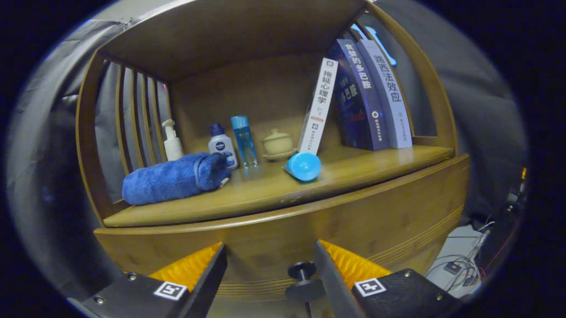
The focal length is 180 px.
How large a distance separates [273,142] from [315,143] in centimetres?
10.3

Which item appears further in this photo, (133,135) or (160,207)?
(133,135)

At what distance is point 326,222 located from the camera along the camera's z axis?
13.7 centimetres

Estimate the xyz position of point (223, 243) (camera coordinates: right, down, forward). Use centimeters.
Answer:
(-5.0, 8.2, 13.0)

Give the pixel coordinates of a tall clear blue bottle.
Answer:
(244, 140)

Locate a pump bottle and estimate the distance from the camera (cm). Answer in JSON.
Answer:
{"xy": [172, 142], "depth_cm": 38.5}

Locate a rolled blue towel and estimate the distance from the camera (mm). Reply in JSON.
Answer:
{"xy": [174, 178], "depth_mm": 207}

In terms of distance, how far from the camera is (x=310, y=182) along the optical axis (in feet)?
0.60

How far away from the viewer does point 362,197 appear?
5.43 inches

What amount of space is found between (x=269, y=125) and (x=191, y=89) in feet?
0.93

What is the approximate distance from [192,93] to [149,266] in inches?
20.53

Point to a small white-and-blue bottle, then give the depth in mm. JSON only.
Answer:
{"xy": [221, 143], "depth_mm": 423}

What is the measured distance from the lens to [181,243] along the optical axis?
13.0 centimetres

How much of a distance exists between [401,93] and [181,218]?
1.290ft

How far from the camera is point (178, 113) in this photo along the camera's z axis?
1.535ft

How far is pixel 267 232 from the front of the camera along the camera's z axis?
0.13m

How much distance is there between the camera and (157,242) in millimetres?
128

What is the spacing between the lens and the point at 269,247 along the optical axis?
0.444 ft

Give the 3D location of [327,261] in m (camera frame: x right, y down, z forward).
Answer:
(0.032, 0.079, 0.100)

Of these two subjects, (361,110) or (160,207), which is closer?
(160,207)

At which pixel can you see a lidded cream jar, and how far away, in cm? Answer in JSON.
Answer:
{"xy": [278, 143], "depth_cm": 39.8}

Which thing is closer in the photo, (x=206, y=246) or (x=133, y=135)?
(x=206, y=246)

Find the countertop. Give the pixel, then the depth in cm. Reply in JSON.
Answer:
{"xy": [267, 192], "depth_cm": 17.5}
